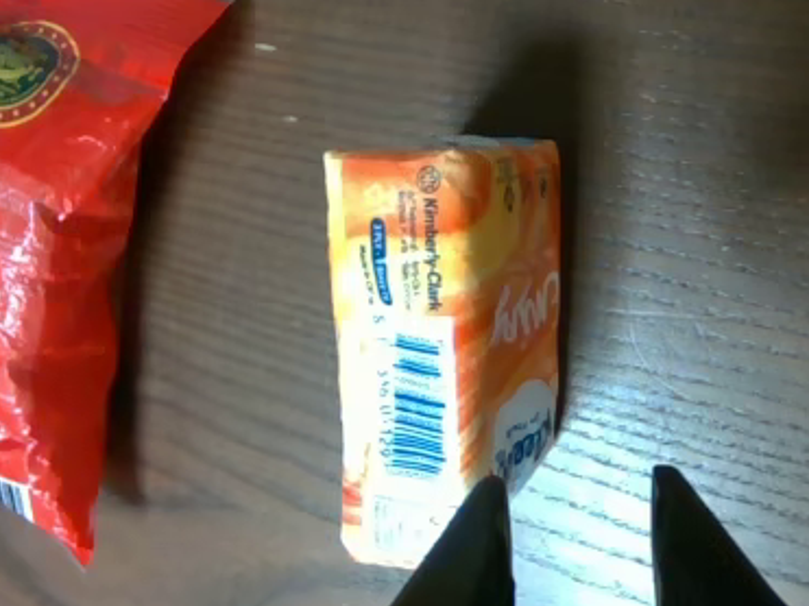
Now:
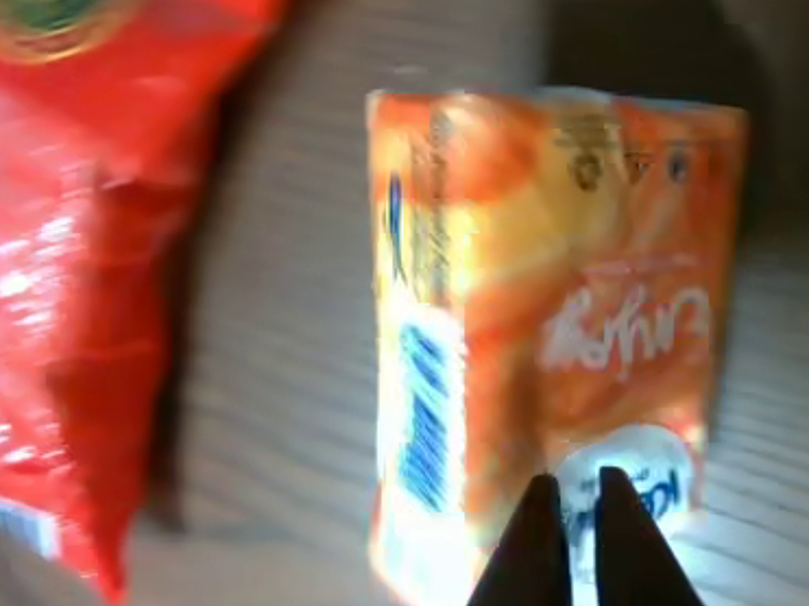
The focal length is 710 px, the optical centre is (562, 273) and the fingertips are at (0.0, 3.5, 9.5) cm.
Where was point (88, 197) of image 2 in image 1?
[43, 228]
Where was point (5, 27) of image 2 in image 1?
out of view
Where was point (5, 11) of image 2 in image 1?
out of view
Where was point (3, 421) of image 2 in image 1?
out of view
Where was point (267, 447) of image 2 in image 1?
[208, 430]
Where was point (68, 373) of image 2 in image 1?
[33, 369]
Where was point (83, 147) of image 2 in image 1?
[37, 190]
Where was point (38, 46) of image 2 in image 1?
out of view
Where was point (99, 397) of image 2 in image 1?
[58, 389]
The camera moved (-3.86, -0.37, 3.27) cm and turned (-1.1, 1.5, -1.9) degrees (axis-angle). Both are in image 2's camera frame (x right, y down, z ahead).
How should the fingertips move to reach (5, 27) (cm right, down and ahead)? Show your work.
Match in image 1: out of view, so can't triangulate
Depth ≈ 11.7 cm
Right of the camera = (x − centre x) × depth / focal length = (5 − 562) × 11.7 / 710 = -9.2 cm
Down from the camera = (y − centre y) × depth / focal length = (27 − 273) × 11.7 / 710 = -4.1 cm
Offset = (right, down, depth) − fingertips = (-9.2, -4.1, 11.7) − (0.0, 3.5, 9.5) = (-9.2, -7.6, 2.2) cm
If I closed now, would that point be between the fingertips? no
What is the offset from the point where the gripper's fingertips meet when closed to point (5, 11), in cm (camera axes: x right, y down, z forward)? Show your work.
Match in image 1: out of view, so can't triangulate
Depth ≈ 11.7 cm
Right of the camera = (x − centre x) × depth / focal length = (5 − 562) × 11.7 / 710 = -9.2 cm
Down from the camera = (y − centre y) × depth / focal length = (11 − 273) × 11.7 / 710 = -4.3 cm
Offset = (right, down, depth) − fingertips = (-9.2, -4.3, 11.7) − (0.0, 3.5, 9.5) = (-9.2, -7.8, 2.2) cm
If I closed now, would that point be between the fingertips? no
